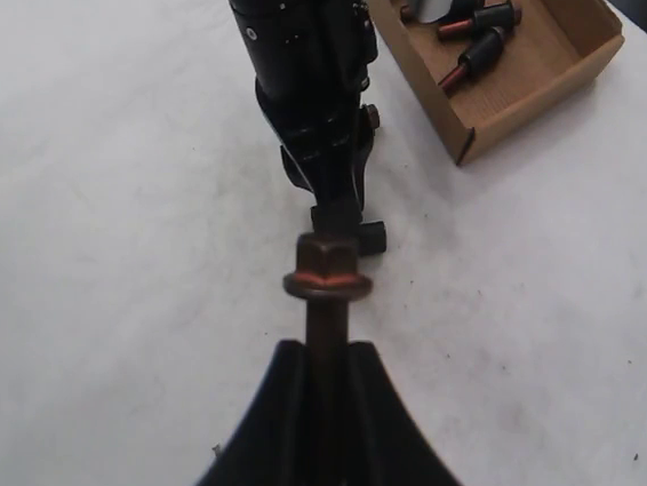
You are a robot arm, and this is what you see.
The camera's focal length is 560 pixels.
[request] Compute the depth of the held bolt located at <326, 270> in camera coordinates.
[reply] 0.116 m.
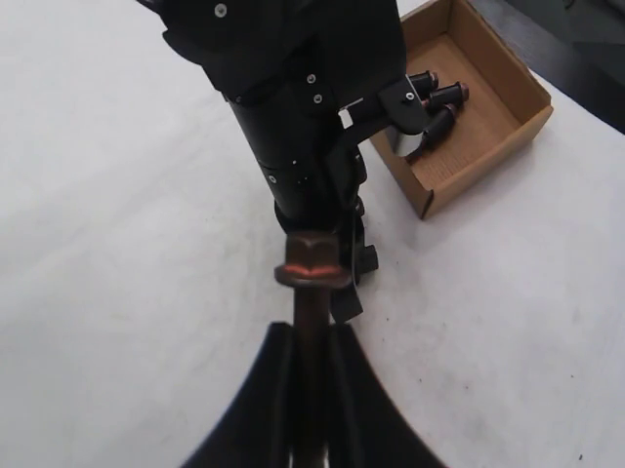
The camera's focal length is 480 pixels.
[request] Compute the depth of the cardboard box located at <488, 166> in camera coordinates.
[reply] 0.369 m.
